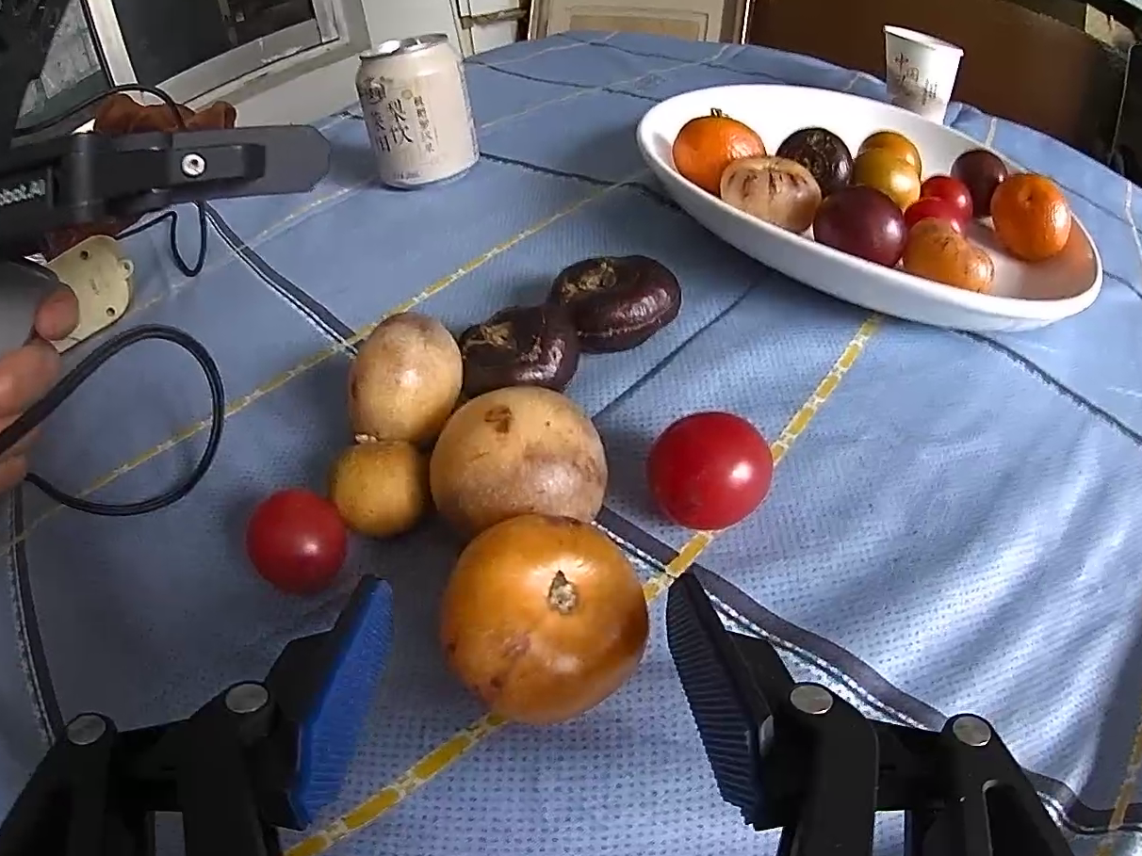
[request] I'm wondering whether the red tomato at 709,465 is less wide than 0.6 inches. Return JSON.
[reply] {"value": false}
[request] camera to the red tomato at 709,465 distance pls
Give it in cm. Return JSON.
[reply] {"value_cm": 13.7}
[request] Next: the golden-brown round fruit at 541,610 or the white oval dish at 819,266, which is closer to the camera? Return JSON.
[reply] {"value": "golden-brown round fruit"}
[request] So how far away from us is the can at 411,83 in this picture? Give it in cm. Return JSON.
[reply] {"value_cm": 27.4}
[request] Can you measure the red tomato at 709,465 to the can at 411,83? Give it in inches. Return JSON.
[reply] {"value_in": 10.6}
